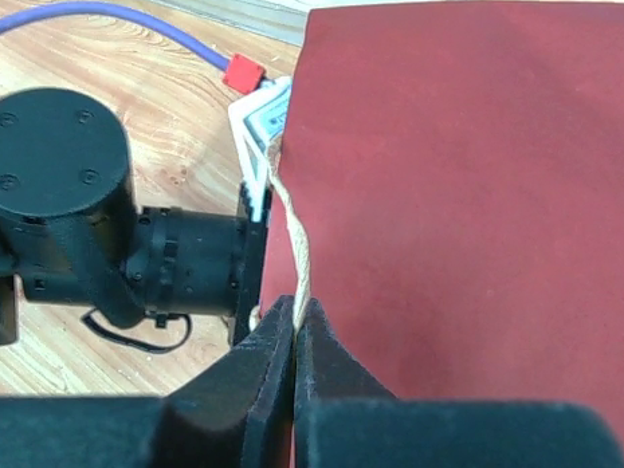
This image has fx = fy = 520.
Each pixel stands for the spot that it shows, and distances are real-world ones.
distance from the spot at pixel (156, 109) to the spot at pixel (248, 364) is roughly 43.1 centimetres
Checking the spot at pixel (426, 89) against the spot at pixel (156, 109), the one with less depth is the spot at pixel (426, 89).
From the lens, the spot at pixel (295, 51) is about 46.4 centimetres away.
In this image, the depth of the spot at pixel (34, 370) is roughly 42.7 centimetres.
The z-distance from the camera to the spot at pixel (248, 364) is 9.3 centimetres.
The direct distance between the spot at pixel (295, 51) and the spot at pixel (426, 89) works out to 24.9 centimetres.
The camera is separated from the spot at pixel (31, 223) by 19.1 centimetres.
